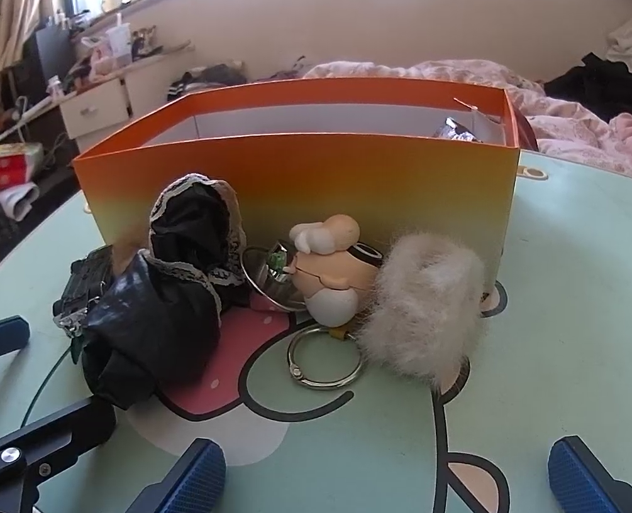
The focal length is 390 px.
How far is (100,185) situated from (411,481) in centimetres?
22.6

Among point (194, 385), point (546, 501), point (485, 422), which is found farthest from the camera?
point (194, 385)

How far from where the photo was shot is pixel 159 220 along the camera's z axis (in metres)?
0.162

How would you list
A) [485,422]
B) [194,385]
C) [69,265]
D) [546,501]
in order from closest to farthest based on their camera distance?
[546,501] → [485,422] → [194,385] → [69,265]

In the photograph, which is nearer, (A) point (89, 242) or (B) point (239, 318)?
(B) point (239, 318)

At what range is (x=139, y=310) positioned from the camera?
14.4cm

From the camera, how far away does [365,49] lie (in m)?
1.315

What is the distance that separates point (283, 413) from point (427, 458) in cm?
5.6

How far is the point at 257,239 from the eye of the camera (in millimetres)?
197

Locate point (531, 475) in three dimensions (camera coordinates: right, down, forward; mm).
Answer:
(70, 70, 98)

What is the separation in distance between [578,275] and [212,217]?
0.188 m

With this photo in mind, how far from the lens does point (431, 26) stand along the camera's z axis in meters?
1.182

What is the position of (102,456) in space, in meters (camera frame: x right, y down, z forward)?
(-0.094, 0.076, 0.129)

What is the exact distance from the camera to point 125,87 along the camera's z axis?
1246 mm

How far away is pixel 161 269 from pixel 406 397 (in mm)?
114

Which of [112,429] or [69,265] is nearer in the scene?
[112,429]

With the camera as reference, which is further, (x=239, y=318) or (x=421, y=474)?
(x=239, y=318)

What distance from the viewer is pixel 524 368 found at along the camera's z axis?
5.30 inches

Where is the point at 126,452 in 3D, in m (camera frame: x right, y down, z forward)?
(-0.081, 0.073, 0.130)

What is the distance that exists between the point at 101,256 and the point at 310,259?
144 millimetres

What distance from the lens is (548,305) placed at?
0.530 feet

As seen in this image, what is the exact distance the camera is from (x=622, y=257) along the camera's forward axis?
0.183m

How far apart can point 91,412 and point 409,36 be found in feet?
4.801
